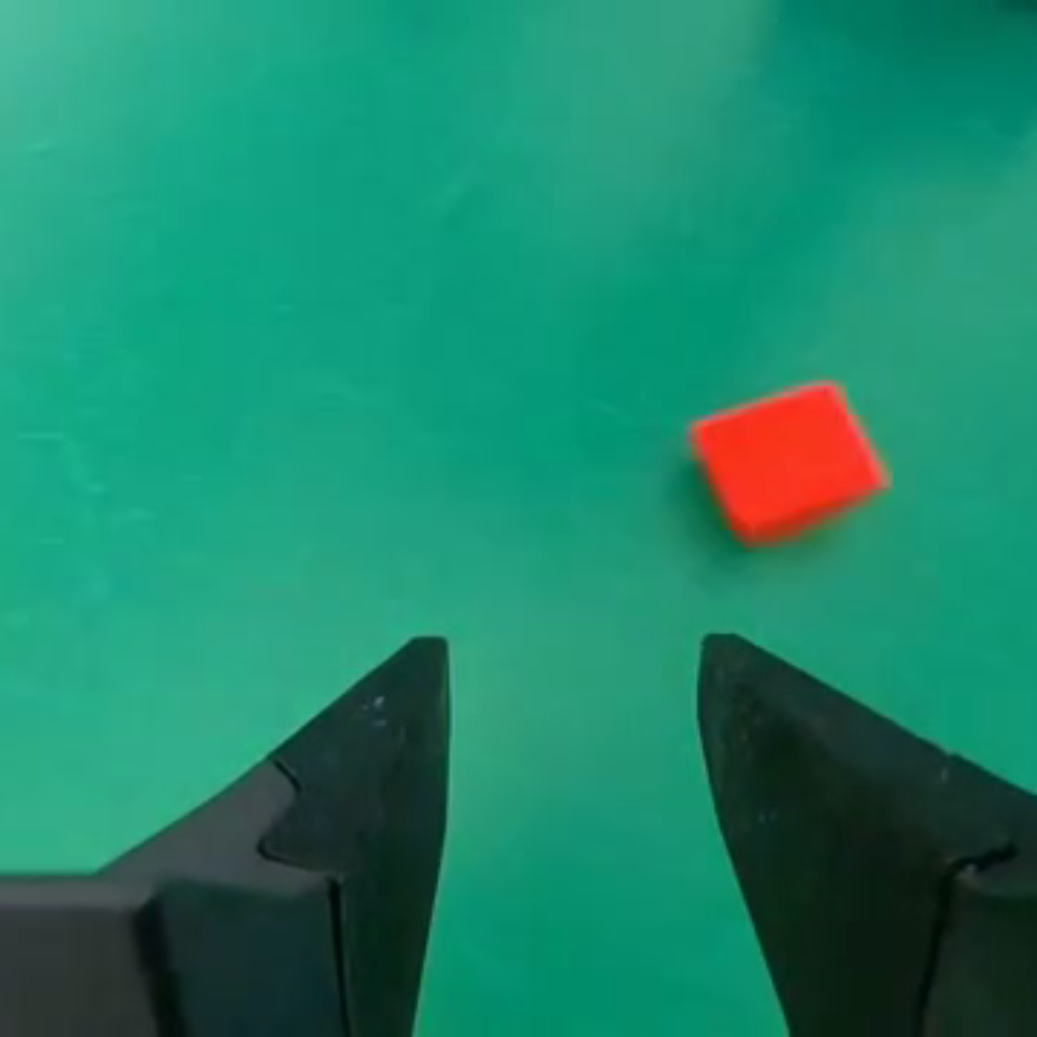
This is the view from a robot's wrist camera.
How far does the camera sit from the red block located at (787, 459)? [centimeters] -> 22.9
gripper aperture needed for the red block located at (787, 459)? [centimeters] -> 4.1
